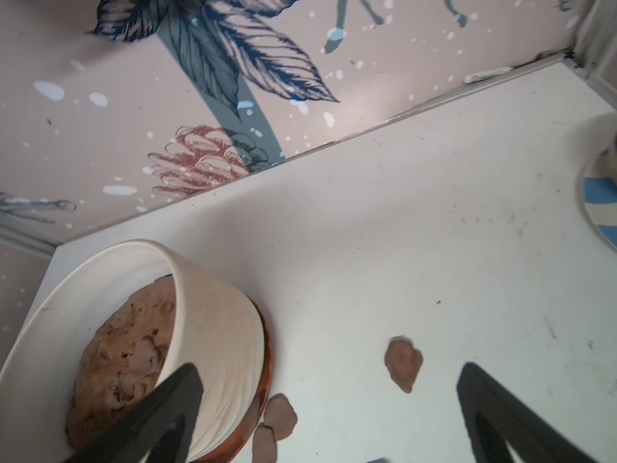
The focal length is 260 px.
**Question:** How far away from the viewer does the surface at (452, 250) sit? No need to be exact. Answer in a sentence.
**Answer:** Seen from the camera, the surface at (452, 250) lies at a depth of 13 inches.

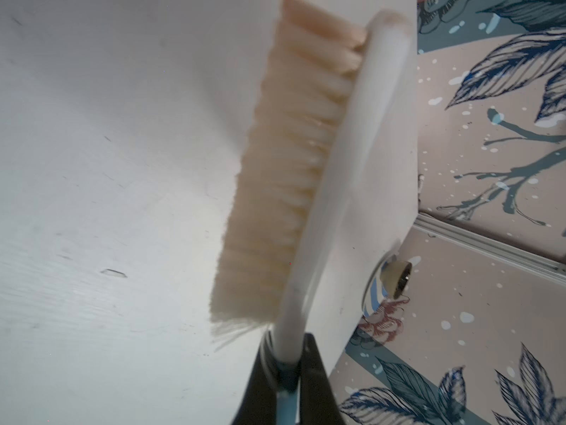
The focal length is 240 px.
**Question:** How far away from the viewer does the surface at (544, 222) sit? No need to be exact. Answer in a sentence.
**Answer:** Seen from the camera, the surface at (544, 222) lies at a depth of 24 inches.

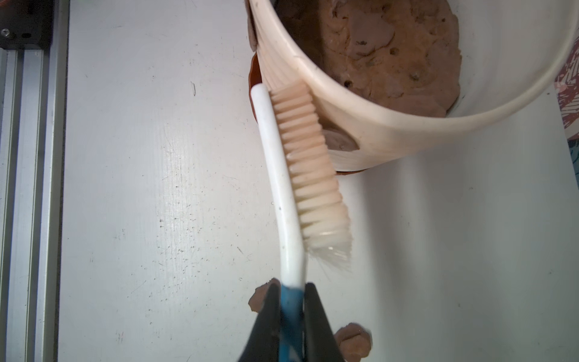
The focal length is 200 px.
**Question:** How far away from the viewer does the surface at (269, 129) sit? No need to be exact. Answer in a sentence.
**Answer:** Seen from the camera, the surface at (269, 129) lies at a depth of 4 inches.

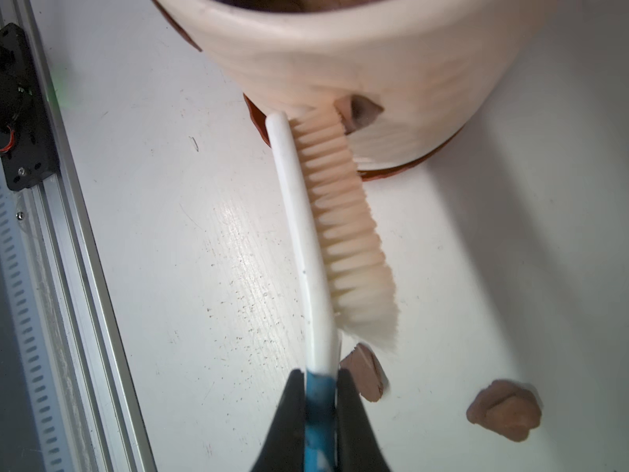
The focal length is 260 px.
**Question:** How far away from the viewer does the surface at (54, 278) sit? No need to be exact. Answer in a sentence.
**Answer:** Seen from the camera, the surface at (54, 278) lies at a depth of 13 inches.

